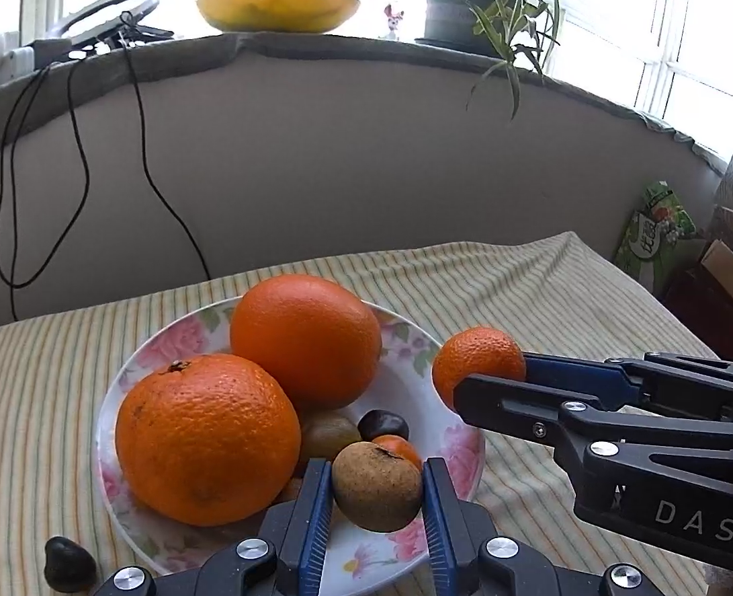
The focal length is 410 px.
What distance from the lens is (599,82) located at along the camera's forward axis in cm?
138.5

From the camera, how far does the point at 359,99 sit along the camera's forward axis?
0.414m

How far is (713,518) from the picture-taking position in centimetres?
5.1

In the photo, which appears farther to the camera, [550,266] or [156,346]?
[550,266]

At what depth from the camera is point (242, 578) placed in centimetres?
6.2

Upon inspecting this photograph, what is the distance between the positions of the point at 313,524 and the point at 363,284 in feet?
0.791

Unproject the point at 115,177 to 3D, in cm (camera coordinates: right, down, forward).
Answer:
(-24.7, -12.9, 34.5)

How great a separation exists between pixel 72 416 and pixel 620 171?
0.810 meters

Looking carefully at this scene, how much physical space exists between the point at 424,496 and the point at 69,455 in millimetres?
188

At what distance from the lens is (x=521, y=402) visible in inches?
4.87

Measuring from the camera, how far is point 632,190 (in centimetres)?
65.7

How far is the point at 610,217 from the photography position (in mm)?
677

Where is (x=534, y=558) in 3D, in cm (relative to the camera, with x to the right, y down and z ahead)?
(3.4, 5.1, 6.5)

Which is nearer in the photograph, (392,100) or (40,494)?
(40,494)

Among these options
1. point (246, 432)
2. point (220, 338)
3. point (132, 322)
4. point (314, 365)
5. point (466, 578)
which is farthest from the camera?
point (132, 322)

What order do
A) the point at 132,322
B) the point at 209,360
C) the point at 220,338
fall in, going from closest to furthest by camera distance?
the point at 209,360 → the point at 220,338 → the point at 132,322

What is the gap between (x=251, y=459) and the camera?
0.402ft

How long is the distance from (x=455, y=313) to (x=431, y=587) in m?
0.196

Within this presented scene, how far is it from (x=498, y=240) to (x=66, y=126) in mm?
580

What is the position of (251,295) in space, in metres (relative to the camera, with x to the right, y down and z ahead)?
(-0.053, -0.002, 0.188)

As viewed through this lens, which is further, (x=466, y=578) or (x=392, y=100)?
(x=392, y=100)

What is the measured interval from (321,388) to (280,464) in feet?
0.152

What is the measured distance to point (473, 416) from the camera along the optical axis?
138 millimetres
